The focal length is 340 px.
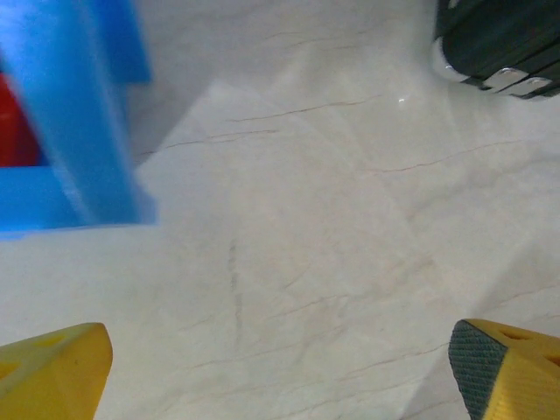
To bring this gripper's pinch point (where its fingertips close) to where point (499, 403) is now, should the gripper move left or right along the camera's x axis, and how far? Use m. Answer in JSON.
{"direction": "right", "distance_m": 0.048}

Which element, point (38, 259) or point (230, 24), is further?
point (230, 24)

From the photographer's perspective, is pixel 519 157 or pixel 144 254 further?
pixel 519 157

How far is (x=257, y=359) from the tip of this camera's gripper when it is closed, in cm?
5.4

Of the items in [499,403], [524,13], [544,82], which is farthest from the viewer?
[544,82]

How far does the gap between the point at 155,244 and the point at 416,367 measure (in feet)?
0.414

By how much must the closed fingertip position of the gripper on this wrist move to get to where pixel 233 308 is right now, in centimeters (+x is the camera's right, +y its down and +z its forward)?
(-1.9, 0.5, 4.7)

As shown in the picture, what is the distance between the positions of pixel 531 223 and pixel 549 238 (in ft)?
0.044

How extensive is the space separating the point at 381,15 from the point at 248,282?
0.462 ft

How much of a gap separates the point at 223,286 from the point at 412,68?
0.446ft

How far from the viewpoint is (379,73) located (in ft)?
0.532

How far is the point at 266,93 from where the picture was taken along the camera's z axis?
150 mm

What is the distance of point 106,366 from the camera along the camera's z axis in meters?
0.092

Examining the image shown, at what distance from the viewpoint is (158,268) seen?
135mm

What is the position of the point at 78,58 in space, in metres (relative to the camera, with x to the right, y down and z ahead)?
(-0.035, -0.027, 0.060)

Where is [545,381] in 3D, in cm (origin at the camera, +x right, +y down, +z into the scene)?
(5.0, 3.1, 6.3)

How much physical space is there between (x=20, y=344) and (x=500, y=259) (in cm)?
19.2

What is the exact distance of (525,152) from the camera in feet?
0.580

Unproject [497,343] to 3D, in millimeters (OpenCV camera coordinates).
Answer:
(49, 29, 75)

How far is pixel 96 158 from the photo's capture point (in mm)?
77

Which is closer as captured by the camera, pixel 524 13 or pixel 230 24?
pixel 524 13

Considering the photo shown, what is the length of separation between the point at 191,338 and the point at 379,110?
130mm

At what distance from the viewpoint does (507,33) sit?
0.409 feet

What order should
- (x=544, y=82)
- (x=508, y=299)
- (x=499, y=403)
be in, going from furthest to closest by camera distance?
(x=508, y=299)
(x=544, y=82)
(x=499, y=403)

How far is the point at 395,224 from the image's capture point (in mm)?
158

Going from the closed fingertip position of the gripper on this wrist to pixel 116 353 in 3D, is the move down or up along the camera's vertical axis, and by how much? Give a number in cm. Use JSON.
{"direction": "down", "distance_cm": 1.9}

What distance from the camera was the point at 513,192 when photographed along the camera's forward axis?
173 mm
